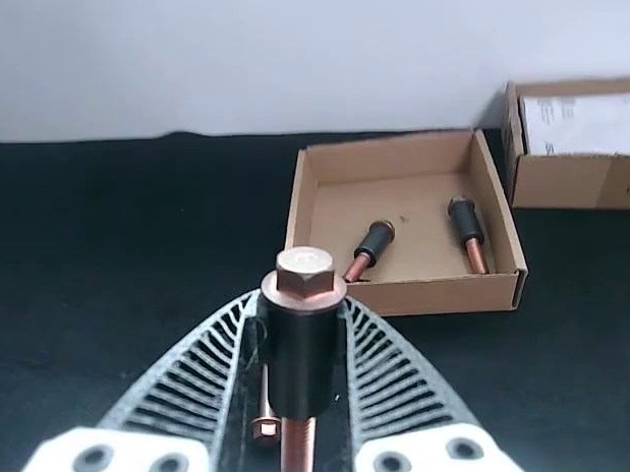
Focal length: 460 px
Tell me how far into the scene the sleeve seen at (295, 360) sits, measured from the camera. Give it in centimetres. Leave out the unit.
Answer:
12.8
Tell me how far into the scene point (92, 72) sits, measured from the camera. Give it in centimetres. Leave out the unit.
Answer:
50.3
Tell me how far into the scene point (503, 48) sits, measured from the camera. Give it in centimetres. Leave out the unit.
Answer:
39.7
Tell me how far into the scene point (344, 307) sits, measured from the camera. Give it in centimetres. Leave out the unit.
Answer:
12.6
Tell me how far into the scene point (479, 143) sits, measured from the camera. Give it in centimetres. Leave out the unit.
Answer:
37.2
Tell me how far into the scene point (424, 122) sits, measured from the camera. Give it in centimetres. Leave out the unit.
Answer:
46.0
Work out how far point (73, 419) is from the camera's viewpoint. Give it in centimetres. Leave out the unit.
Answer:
30.7
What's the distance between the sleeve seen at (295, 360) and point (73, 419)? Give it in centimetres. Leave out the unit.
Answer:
25.3
